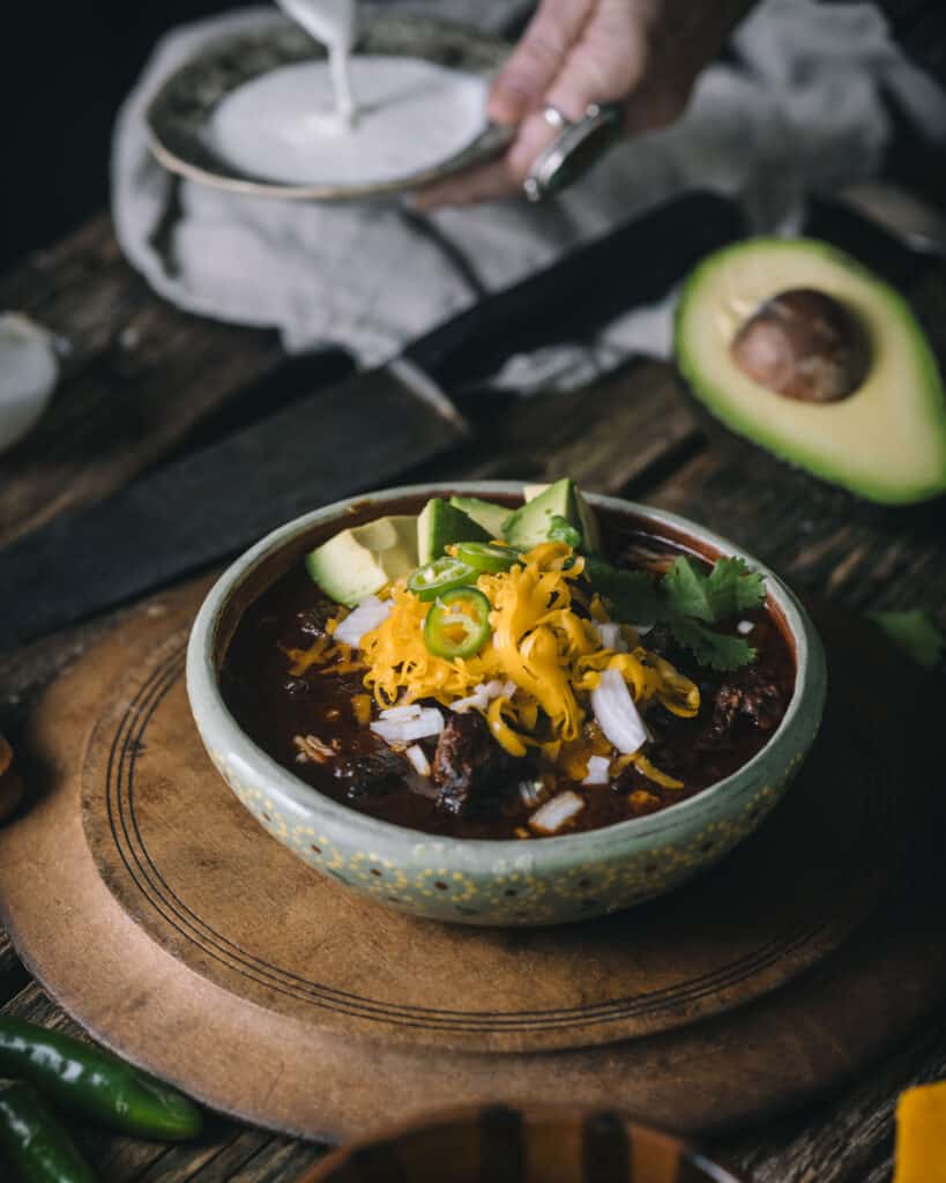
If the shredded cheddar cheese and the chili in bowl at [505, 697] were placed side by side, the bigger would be the chili in bowl.
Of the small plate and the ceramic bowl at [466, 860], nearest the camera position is the ceramic bowl.
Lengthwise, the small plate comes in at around 15 centimetres.
